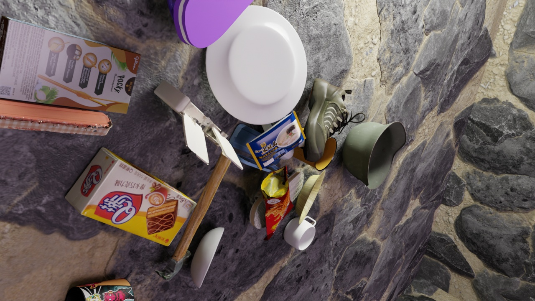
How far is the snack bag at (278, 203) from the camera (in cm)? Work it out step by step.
Edge pixels: (285, 166), (266, 240)
Actual span across the view ≈ 19.8 cm
Span in the image = √((285 − 266)² + (240 − 166)²) = 76 px
Focal length ≈ 380 px
Distance = focal length × actual span ÷ span in the image = 380 × 19.8 ÷ 76 = 99.0 cm
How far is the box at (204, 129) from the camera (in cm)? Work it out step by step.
Edge pixels: (156, 87), (241, 169)
Actual span across the view ≈ 21.4 cm
Span in the image = √((241 − 156)² + (169 − 87)²) = 118 px
Distance = focal length × actual span ÷ span in the image = 380 × 21.4 ÷ 118 = 68.9 cm
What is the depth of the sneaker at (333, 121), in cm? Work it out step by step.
Edge pixels: (317, 78), (317, 161)
Actual span across the view ≈ 21.7 cm
Span in the image = 161 − 78 = 83 px
Distance = focal length × actual span ÷ span in the image = 380 × 21.7 ÷ 83 = 99.3 cm
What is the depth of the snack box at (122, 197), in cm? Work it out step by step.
Edge pixels: (81, 173), (178, 230)
Actual span across the view ≈ 21.4 cm
Span in the image = √((178 − 81)² + (230 − 173)²) = 113 px
Distance = focal length × actual span ÷ span in the image = 380 × 21.4 ÷ 113 = 72.0 cm
